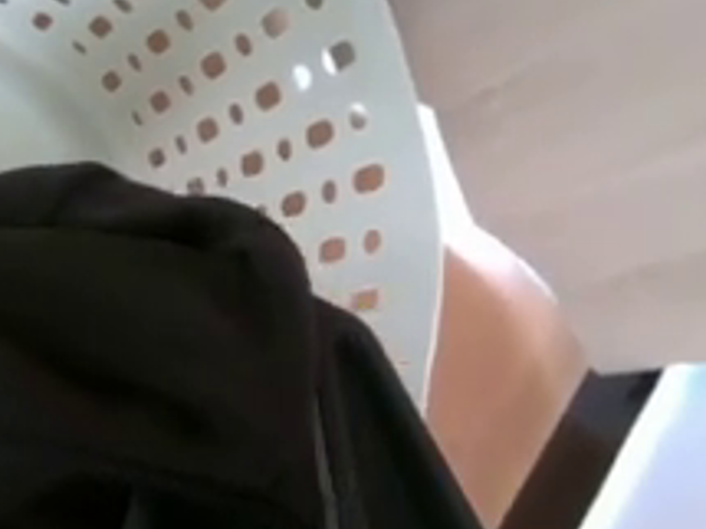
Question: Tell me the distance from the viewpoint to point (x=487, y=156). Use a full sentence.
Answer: The camera is separated from point (x=487, y=156) by 97.7 centimetres.

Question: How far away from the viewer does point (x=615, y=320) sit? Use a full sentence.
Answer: Point (x=615, y=320) sits 103.3 centimetres from the camera.

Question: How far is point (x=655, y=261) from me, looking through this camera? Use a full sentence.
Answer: The camera is separated from point (x=655, y=261) by 96.7 centimetres.

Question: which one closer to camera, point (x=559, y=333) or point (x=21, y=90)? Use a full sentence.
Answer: Comparing point (x=559, y=333) with point (x=21, y=90), the nearer to the camera is point (x=21, y=90).

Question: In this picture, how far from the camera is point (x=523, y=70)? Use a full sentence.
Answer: By my estimate, point (x=523, y=70) is 88.0 centimetres from the camera.

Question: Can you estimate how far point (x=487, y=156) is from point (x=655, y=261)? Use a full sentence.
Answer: The Euclidean distance from point (x=655, y=261) to point (x=487, y=156) measures 16.9 centimetres.

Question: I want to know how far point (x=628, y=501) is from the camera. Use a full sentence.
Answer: The depth of point (x=628, y=501) is 92.4 centimetres.

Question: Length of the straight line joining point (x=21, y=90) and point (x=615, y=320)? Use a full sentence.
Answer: The Euclidean distance from point (x=21, y=90) to point (x=615, y=320) measures 58.3 centimetres.

